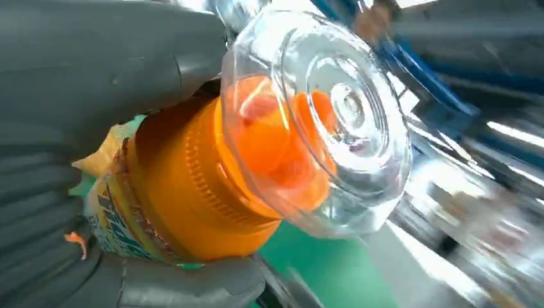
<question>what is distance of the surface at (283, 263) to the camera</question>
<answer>about 22.9 inches</answer>
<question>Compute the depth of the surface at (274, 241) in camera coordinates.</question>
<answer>about 25.1 inches</answer>
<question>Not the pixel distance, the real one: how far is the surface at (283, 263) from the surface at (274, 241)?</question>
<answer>about 2.6 inches</answer>
